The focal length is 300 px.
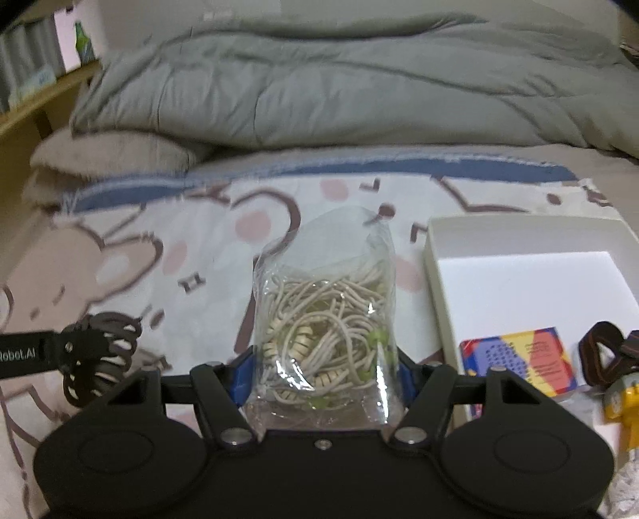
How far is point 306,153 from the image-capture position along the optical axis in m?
0.486

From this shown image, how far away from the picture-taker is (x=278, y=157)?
491mm

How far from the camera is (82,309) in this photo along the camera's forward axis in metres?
0.291

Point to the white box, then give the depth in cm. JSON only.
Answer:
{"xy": [435, 272], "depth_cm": 21.8}

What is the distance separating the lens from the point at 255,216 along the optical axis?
331 millimetres

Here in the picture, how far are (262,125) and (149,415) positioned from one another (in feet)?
1.679

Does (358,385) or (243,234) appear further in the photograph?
(243,234)

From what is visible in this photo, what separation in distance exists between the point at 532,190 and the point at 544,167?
0.396ft

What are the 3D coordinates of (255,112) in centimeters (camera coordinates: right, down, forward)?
(-12.2, -28.9, 45.6)

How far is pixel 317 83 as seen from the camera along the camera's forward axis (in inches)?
17.88

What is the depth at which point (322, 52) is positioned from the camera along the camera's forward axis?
0.484 m

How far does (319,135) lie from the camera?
471mm

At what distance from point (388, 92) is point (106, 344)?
52.7 centimetres

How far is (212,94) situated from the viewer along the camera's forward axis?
0.428m

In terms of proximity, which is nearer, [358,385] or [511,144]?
[358,385]

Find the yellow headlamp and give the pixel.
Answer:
[615,375]

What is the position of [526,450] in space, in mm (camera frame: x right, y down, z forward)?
(41, 35, 43)

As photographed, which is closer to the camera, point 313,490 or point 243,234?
point 313,490

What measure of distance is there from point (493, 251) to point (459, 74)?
1.279 feet
